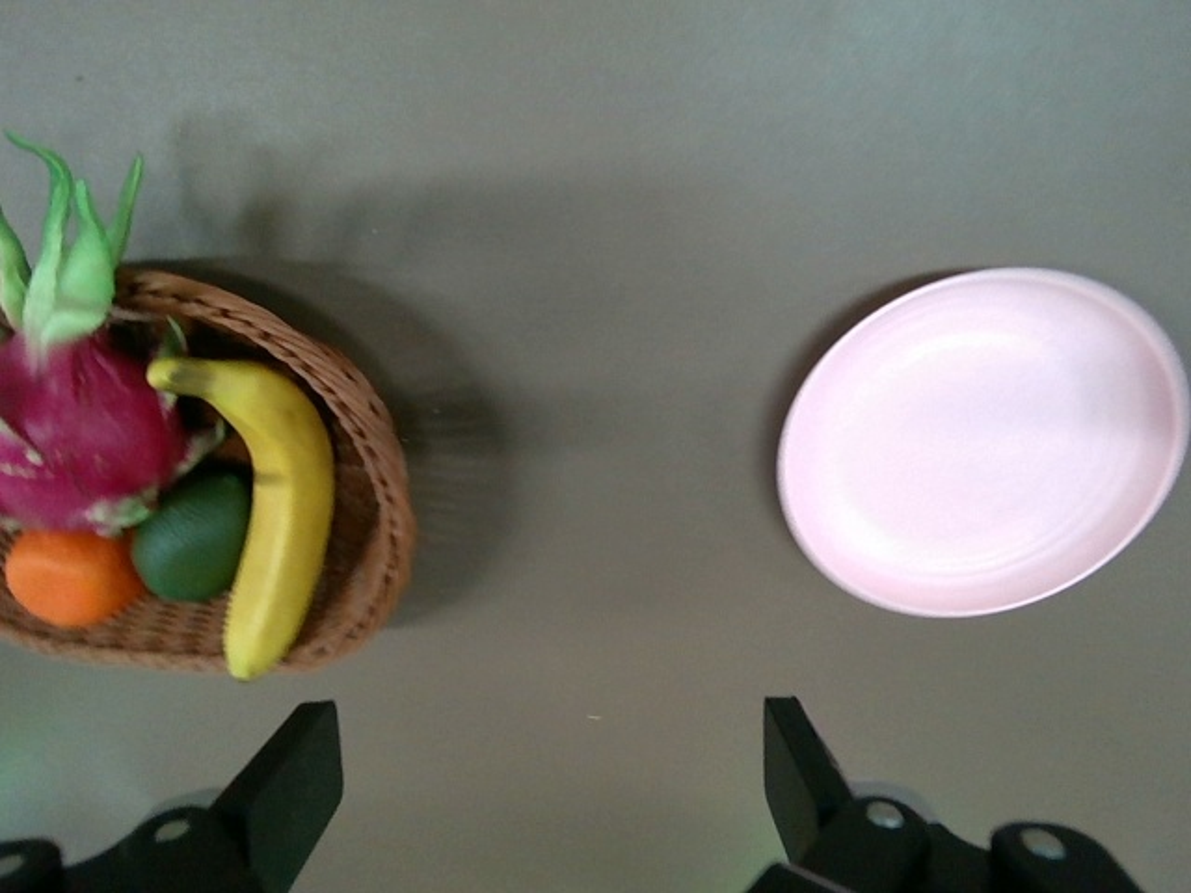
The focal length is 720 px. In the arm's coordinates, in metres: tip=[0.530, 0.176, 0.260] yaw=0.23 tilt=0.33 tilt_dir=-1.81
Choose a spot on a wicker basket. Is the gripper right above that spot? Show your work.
Wicker basket: pixel (159, 633)
Where the gripper would land: (645, 372)
Error right in the picture ≈ -0.301 m
Error up in the picture ≈ -0.163 m
Picture right, in the arm's axes = (cos(yaw), sin(yaw)) = (cos(0.23), sin(0.23)) = (0.974, 0.228)
Picture up, in the arm's axes = (-sin(yaw), cos(yaw)) = (-0.228, 0.974)
Move = error right · picture right + error up · picture up = -0.301 · (0.974, 0.228) + (-0.163) · (-0.228, 0.974) = (-0.256, -0.227) m
Goal = tip + move = (0.530, 0.176) + (-0.256, -0.227) = (0.274, -0.051) m
Distance to move = √((-0.256)² + (-0.227)²) = 0.342 m
Lined up (within 0.02 m)? 0.342 ≥ 0.02, so no
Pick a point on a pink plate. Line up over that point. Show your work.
Pink plate: pixel (987, 438)
Where the gripper would land: (645, 372)
Error right in the picture ≈ 0.183 m
Error up in the picture ≈ -0.030 m
Picture right, in the arm's axes = (cos(yaw), sin(yaw)) = (cos(0.23), sin(0.23)) = (0.974, 0.228)
Picture up, in the arm's axes = (-sin(yaw), cos(yaw)) = (-0.228, 0.974)
Move = error right · picture right + error up · picture up = 0.183 · (0.974, 0.228) + (-0.030) · (-0.228, 0.974) = (0.185, 0.013) m
Goal = tip + move = (0.530, 0.176) + (0.185, 0.013) = (0.715, 0.189) m
Distance to move = √(0.185² + 0.013²) = 0.185 m
Lined up already (within 0.02 m)? 0.185 ≥ 0.02, so no
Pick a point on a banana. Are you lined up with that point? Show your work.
Banana: pixel (263, 404)
Where the gripper would land: (645, 372)
Error right in the picture ≈ -0.188 m
Error up in the picture ≈ -0.002 m
Picture right, in the arm's axes = (cos(yaw), sin(yaw)) = (cos(0.23), sin(0.23)) = (0.974, 0.228)
Picture up, in the arm's axes = (-sin(yaw), cos(yaw)) = (-0.228, 0.974)
Move = error right · picture right + error up · picture up = -0.188 · (0.974, 0.228) + (-0.002) · (-0.228, 0.974) = (-0.183, -0.045) m
Goal = tip + move = (0.530, 0.176) + (-0.183, -0.045) = (0.347, 0.131) m
Distance to move = √((-0.183)² + (-0.045)²) = 0.188 m
Lined up (within 0.02 m)? 0.188 ≥ 0.02, so no
